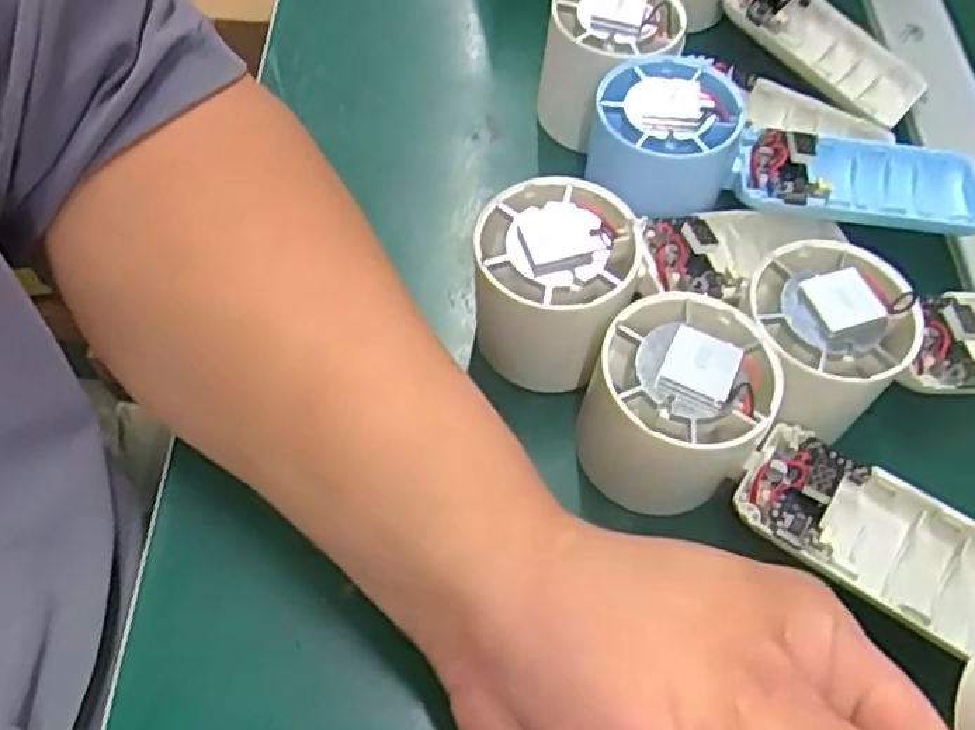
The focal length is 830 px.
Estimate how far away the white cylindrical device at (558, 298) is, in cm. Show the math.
Edge pixels: (558, 176), (558, 393)
Real span ≈ 7.5 cm
Span in the image = 393 - 176 = 217 px
Distance from the camera = focal length * real span / span in the image = 830 * 7.5 / 217 = 28.7 cm
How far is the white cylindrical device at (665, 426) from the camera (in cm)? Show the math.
Edge pixels: (676, 291), (676, 515)
Real span ≈ 7.2 cm
Span in the image = 515 - 291 = 224 px
Distance from the camera = focal length * real span / span in the image = 830 * 7.2 / 224 = 26.7 cm
